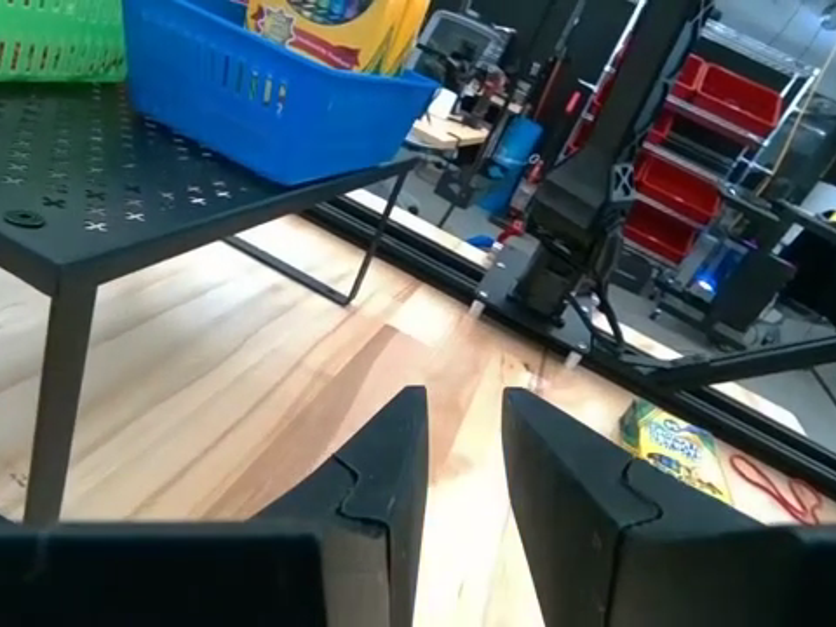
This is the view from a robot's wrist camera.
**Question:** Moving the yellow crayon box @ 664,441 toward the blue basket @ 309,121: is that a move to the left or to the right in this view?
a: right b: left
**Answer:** b: left

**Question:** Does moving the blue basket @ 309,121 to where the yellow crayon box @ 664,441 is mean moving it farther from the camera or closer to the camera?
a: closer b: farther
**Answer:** b: farther

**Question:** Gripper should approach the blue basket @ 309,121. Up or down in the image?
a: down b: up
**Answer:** b: up

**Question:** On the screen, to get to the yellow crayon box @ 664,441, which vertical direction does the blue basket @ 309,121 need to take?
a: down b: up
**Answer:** a: down

